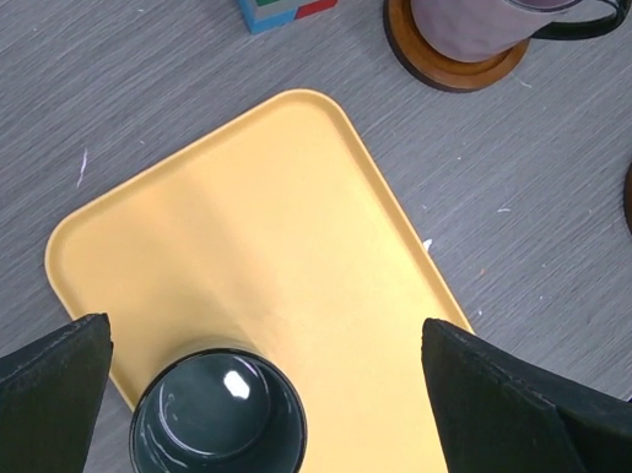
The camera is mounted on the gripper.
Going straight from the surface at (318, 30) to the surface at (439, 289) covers 201 mm.
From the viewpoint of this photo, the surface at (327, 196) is 370 mm away.
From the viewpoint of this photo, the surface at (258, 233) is 359 mm away.
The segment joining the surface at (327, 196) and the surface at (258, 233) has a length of 54 mm.
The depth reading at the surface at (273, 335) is 357 mm.
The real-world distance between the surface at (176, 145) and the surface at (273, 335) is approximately 144 mm.
